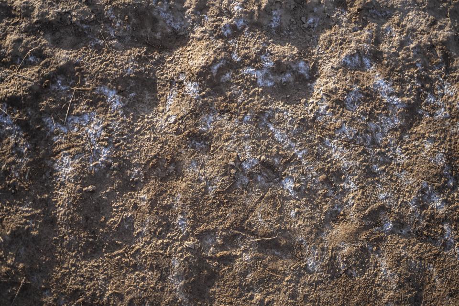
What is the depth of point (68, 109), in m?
2.678
